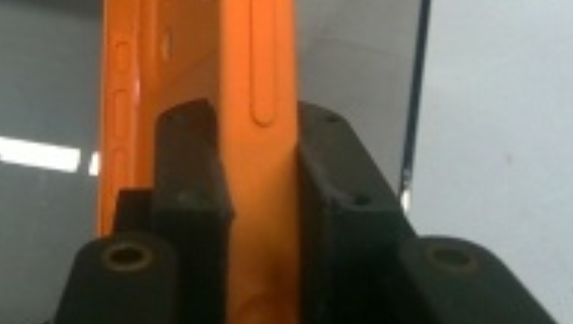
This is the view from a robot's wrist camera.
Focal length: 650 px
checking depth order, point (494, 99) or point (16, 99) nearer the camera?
point (16, 99)

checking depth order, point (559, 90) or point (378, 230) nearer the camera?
point (378, 230)

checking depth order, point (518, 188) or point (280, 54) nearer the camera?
point (280, 54)

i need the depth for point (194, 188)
0.081 m

